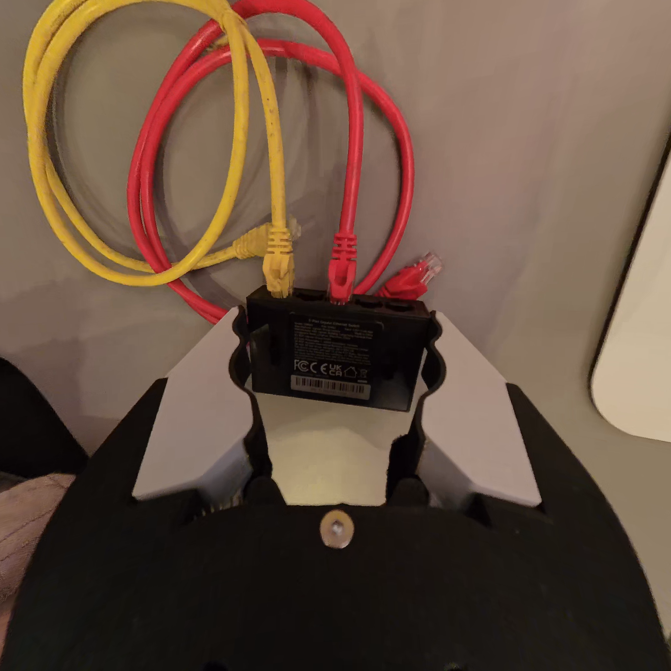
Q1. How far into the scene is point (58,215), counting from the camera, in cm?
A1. Around 16.1 centimetres

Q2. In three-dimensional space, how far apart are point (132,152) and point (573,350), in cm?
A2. Around 26.6 centimetres

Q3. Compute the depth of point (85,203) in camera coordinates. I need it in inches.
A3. Around 6.9 inches

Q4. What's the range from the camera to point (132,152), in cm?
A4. Around 16.3 centimetres

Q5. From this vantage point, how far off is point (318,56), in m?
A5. Around 0.130 metres

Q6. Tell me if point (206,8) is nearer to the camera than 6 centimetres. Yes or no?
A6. No

